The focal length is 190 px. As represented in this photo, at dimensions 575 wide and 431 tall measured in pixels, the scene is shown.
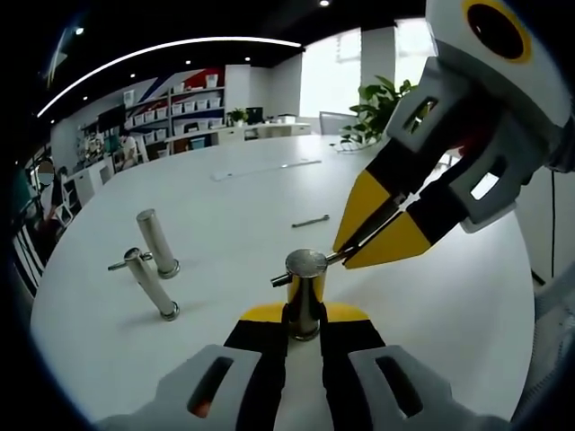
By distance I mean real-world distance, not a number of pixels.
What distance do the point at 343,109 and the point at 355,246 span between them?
3.630 meters

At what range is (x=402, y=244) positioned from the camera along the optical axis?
3.35 inches

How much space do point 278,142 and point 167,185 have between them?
0.627 m

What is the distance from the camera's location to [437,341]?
0.093 m

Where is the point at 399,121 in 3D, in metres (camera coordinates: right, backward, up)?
(0.052, -0.079, 0.051)

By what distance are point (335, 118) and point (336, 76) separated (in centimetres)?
225.4

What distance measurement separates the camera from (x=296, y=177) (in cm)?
39.1

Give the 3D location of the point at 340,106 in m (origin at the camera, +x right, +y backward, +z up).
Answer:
(0.771, -3.012, 2.107)

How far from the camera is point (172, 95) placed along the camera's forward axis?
3.261m

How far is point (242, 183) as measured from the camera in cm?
35.9

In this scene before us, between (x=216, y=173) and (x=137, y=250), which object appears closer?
(x=137, y=250)

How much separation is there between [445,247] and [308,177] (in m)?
0.292

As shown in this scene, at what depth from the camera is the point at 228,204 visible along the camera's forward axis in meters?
0.279

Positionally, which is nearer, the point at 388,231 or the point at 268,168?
the point at 388,231

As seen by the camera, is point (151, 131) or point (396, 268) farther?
point (151, 131)

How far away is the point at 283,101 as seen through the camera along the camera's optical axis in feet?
14.504

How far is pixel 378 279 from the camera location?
156mm
